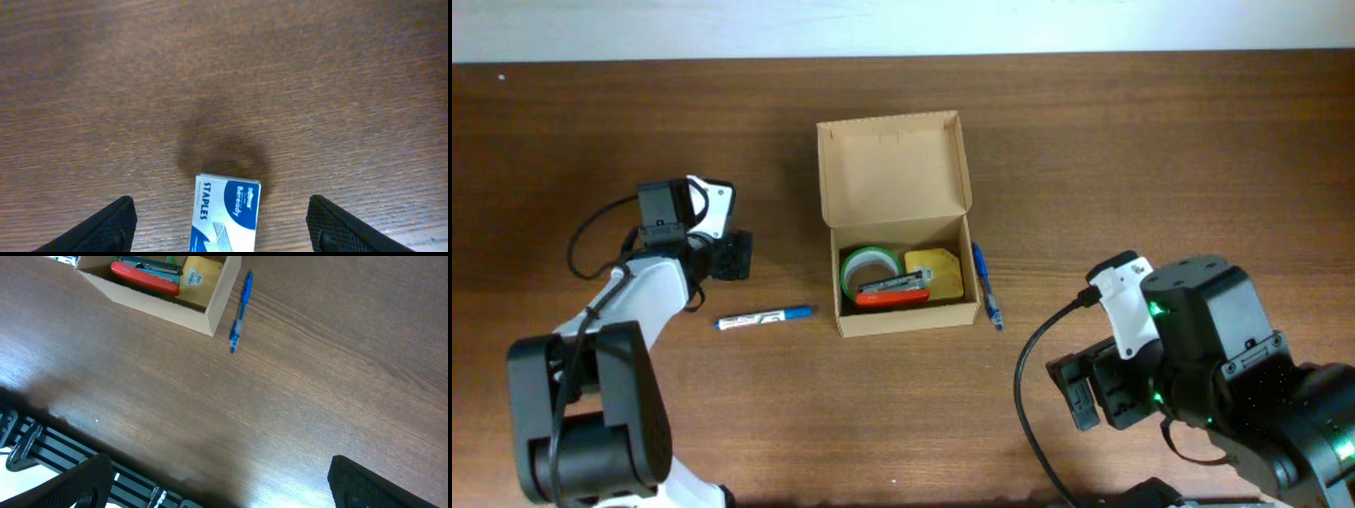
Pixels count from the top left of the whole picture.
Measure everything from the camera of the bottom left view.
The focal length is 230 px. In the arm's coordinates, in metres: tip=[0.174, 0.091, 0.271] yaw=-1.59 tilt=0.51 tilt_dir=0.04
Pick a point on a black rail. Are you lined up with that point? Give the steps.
Black rail: pixel (43, 445)
Going straight down, the gripper lands at: (227, 416)
Gap right in the image ≈ -0.302 m
Gap up in the image ≈ -0.050 m
Image right, in the arm's axes = (cos(yaw), sin(yaw)) = (cos(-1.59), sin(-1.59)) = (-0.019, -1.000)
Image up, in the arm's axes = (-sin(yaw), cos(yaw)) = (1.000, -0.019)
Move = gap right * image right + gap up * image up = -0.302 * (-0.019, -1.000) + (-0.050) * (1.000, -0.019) = (-0.044, 0.303) m
New position = tip + move = (0.174, 0.091) + (-0.044, 0.303) = (0.130, 0.394) m
Length of the move = sqrt((-0.044)^2 + 0.303^2) = 0.306 m
Lined up (within 0.02 m)? 0.306 >= 0.02, so no
